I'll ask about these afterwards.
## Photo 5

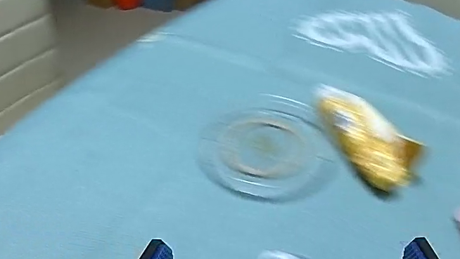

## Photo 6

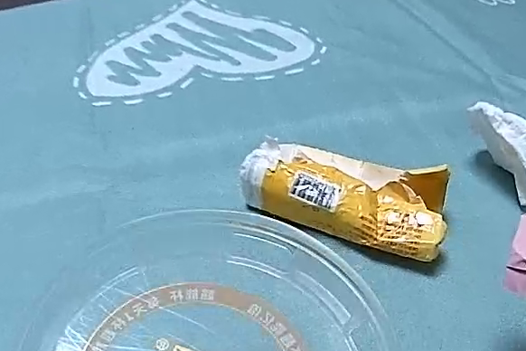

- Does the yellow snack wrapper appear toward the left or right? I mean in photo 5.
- right
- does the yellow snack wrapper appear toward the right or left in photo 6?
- right
